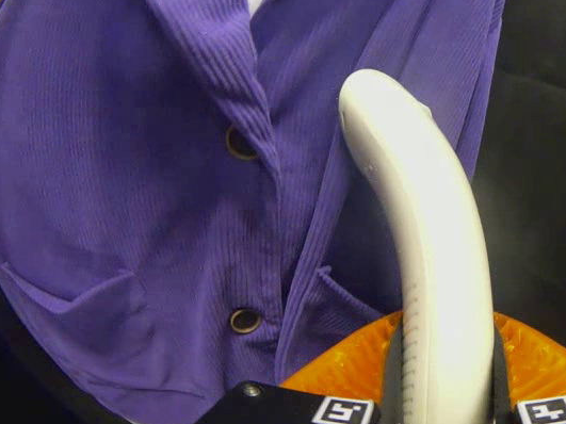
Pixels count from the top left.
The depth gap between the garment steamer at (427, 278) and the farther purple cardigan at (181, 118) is 6.0 cm.
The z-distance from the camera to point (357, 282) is 22.1 cm.
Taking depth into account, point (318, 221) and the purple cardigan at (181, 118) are 9.9 cm apart.
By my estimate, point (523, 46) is 52.6 cm from the camera.
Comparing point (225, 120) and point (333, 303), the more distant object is point (333, 303).
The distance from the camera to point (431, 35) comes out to 16.8 cm.
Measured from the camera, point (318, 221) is 20.3 cm away.
